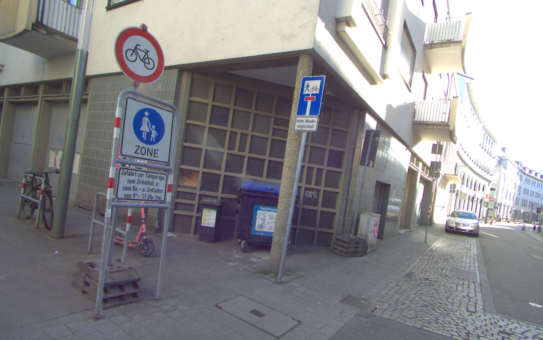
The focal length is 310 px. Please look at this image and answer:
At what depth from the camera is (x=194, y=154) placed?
7.24 metres

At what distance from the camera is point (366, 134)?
7.96m

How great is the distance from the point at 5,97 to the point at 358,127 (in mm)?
14581

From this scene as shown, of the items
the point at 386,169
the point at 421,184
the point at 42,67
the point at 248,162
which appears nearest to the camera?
the point at 248,162

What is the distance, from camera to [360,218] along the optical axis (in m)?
8.37

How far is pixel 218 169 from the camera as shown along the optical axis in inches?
287

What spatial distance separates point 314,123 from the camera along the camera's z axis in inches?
188

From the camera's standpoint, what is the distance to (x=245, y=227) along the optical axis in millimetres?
6195

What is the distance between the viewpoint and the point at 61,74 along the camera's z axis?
1022 cm

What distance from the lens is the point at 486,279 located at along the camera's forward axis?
6.95m

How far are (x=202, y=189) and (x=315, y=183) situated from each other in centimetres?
276

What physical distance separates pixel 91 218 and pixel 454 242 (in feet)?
45.6

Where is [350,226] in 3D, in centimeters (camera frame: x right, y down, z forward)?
(203, 139, 779)

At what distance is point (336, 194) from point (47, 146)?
10.5m

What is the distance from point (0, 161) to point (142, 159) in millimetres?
14113

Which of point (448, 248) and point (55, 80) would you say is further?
point (448, 248)

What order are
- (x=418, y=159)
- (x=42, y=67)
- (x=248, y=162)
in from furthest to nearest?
(x=418, y=159) → (x=42, y=67) → (x=248, y=162)

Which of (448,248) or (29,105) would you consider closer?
(448,248)

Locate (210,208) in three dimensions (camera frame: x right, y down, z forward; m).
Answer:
(-1.32, 0.81, 6.73)

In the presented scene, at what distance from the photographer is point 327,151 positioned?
7747 mm

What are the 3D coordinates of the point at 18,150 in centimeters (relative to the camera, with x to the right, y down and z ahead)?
(-1047, -76, 1309)

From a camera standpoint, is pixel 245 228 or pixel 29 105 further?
pixel 29 105

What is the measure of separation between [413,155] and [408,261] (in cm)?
726
